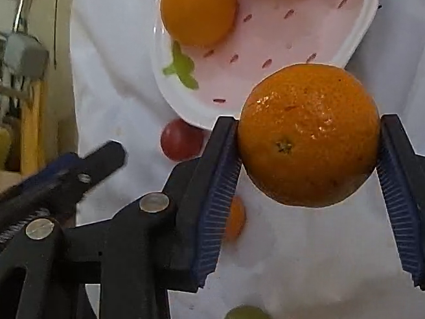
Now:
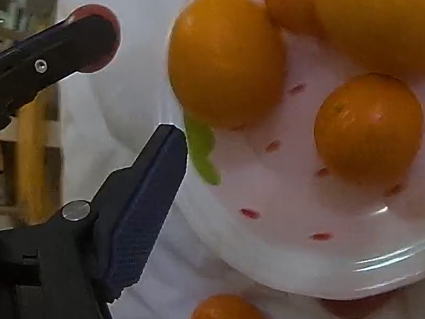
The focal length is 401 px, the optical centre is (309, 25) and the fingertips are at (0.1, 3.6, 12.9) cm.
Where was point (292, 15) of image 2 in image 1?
out of view
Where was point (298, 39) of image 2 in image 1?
out of view
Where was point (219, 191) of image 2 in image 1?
[199, 94]
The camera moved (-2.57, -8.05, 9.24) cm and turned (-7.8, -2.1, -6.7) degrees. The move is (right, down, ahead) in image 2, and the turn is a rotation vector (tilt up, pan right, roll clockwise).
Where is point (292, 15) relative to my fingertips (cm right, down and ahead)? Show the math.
In image 1: out of view, so can't triangulate
Estimated depth ≈ 17.4 cm
Right of the camera = (x - centre x) * depth / focal length = (292 - 309) * 17.4 / 401 = -0.7 cm
Down from the camera = (y - centre y) * depth / focal length = (15 - 25) * 17.4 / 401 = -0.4 cm
From the fingertips = (right, down, depth) - fingertips = (-0.7, -0.4, 17.4) - (0.1, 3.6, 12.9) = (-0.8, -4.0, 4.5) cm
Is that point where the fingertips would close? no
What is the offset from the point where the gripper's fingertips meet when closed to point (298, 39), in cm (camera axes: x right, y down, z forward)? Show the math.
In image 1: out of view, so can't triangulate
Estimated depth ≈ 20.2 cm
Right of the camera = (x - centre x) * depth / focal length = (298 - 309) * 20.2 / 401 = -0.6 cm
Down from the camera = (y - centre y) * depth / focal length = (39 - 25) * 20.2 / 401 = 0.7 cm
From the fingertips = (right, down, depth) - fingertips = (-0.6, 0.7, 20.2) - (0.1, 3.6, 12.9) = (-0.7, -2.9, 7.3) cm
Is that point where the fingertips would close? no
